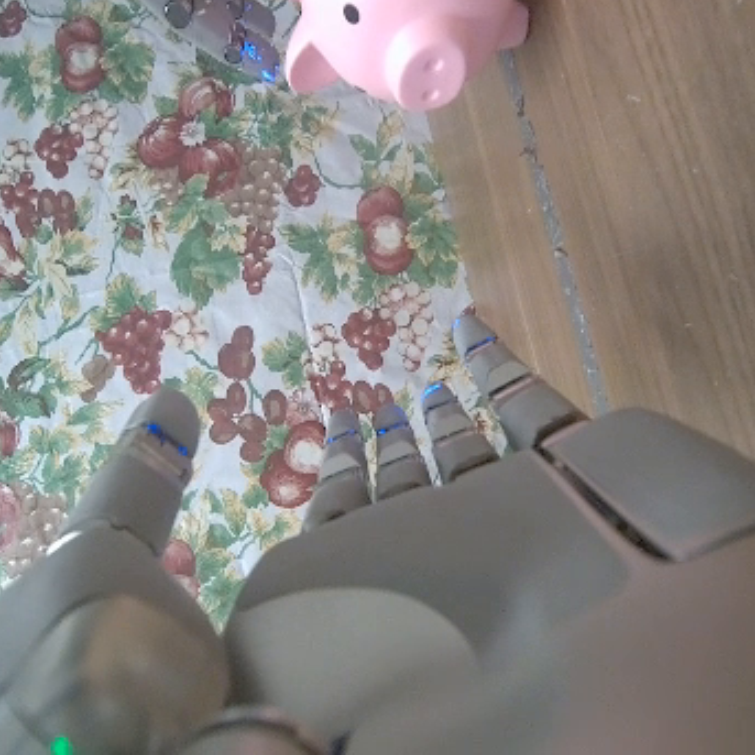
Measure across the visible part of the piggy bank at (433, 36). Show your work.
True size ≈ 12.2 cm
Edge pixels: (291, 36), (524, 36)
Size in pixels = 524 − 291 = 233 px
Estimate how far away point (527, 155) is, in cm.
30.3
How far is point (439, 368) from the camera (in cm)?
54.0
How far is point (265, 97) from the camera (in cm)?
58.1
